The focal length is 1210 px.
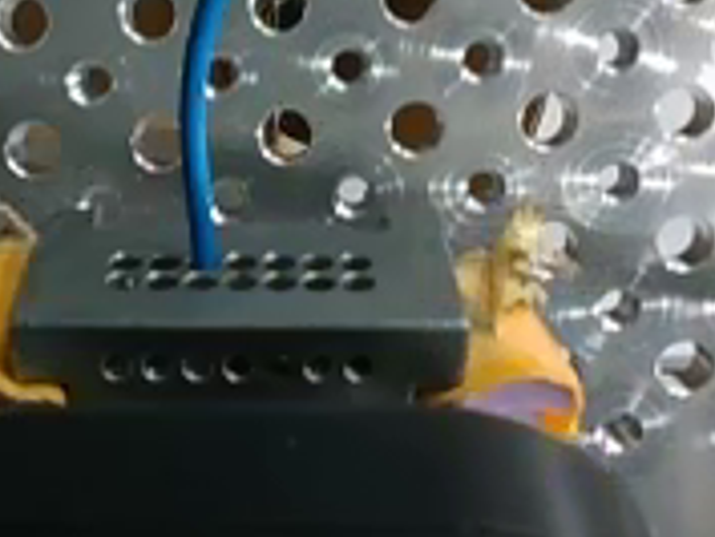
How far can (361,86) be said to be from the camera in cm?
18.6

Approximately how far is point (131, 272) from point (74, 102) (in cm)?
7.2

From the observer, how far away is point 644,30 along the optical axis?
0.19 metres

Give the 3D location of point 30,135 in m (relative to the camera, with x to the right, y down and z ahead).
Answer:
(-0.051, -0.021, 0.185)

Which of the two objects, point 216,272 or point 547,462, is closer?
point 547,462

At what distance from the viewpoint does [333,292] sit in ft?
0.39

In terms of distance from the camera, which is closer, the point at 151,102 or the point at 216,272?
the point at 216,272

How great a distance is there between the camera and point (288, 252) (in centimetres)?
12.4

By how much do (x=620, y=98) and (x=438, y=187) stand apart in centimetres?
3.0

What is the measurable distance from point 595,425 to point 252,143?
0.232 ft

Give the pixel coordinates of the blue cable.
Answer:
(212, 34)

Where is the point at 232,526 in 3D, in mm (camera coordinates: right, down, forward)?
(-8, 16, 77)

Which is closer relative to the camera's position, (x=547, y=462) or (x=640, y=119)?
(x=547, y=462)

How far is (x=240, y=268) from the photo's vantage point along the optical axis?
0.12m

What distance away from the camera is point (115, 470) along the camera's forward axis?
0.263ft

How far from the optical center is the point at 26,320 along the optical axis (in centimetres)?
11.4

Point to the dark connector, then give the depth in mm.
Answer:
(228, 320), 113 mm

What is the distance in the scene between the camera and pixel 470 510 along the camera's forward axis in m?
0.08
